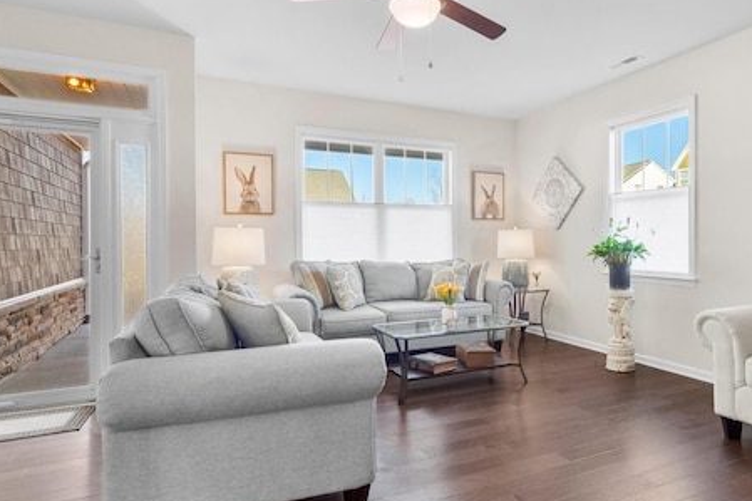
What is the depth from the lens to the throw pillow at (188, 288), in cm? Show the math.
Opposite edges: (165, 290), (217, 295)
Real size parallel to the image plane ≈ 27.7 cm
Apparent size = √((217 - 165)² + (295 - 290)²) = 52 px
Focal length ≈ 490 px
Distance from the camera = focal length · real size / apparent size = 490 · 27.7 / 52 = 261.0 cm
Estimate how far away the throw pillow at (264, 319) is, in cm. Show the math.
Opposite edges: (222, 311), (299, 332)
Real size parallel to the image plane ≈ 33.4 cm
Apparent size = √((299 - 222)² + (332 - 311)²) = 80 px
Distance from the camera = focal length · real size / apparent size = 490 · 33.4 / 80 = 204.6 cm
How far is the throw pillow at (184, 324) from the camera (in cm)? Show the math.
Opposite edges: (133, 332), (227, 322)
Real size parallel to the image plane ≈ 35.8 cm
Apparent size = √((227 - 133)² + (332 - 322)²) = 95 px
Distance from the camera = focal length · real size / apparent size = 490 · 35.8 / 95 = 184.7 cm
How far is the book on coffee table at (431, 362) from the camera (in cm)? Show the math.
Opposite edges: (409, 359), (457, 369)
Real size parallel to the image plane ≈ 37.4 cm
Apparent size = √((457 - 409)² + (369 - 359)²) = 49 px
Distance from the camera = focal length · real size / apparent size = 490 · 37.4 / 49 = 374.0 cm
